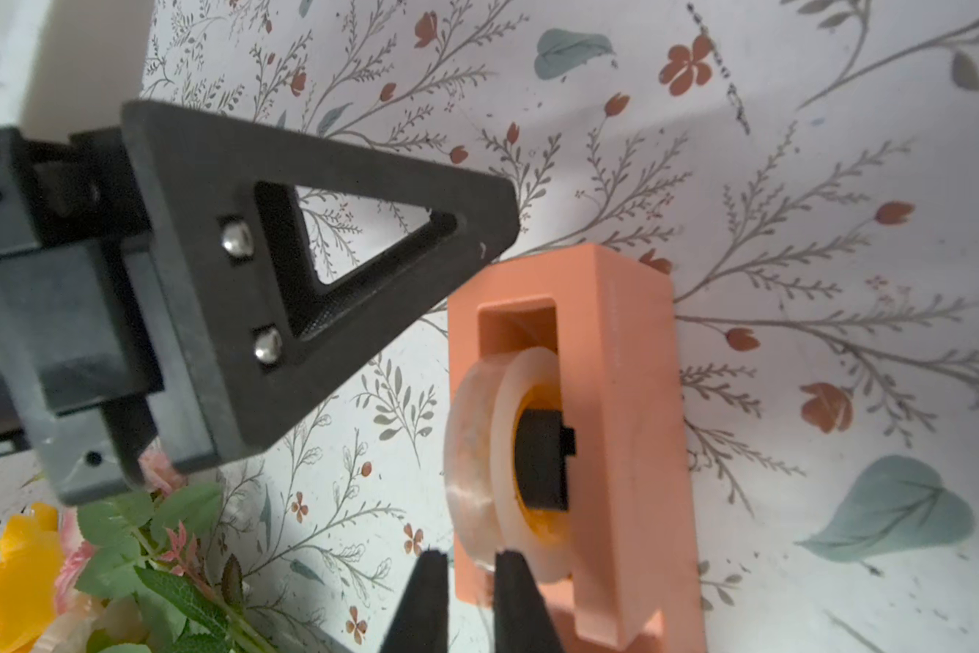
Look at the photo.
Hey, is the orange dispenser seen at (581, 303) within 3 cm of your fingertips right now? No.
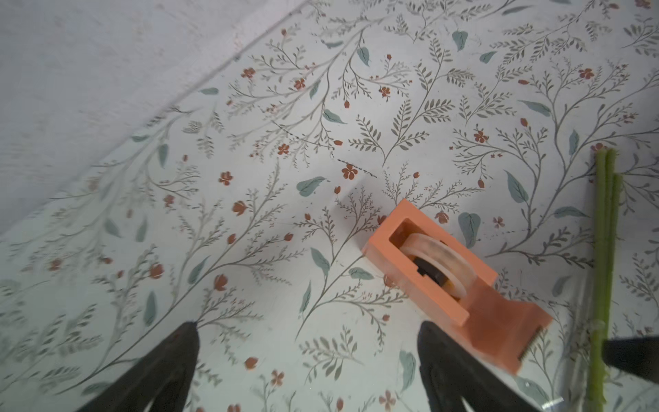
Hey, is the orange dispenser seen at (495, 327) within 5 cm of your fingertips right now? No.
